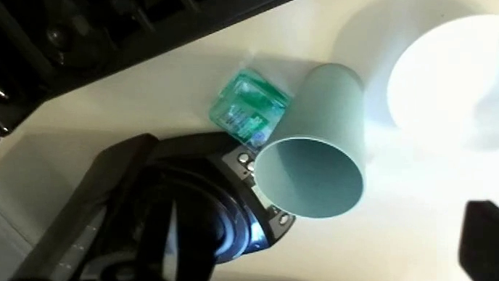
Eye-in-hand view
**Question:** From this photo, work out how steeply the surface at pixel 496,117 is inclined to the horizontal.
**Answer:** 39 degrees.

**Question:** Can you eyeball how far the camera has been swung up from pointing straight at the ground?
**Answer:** 43 degrees.

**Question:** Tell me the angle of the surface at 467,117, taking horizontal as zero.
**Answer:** 35 degrees.

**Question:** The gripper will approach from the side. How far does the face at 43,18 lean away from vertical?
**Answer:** 88 degrees.

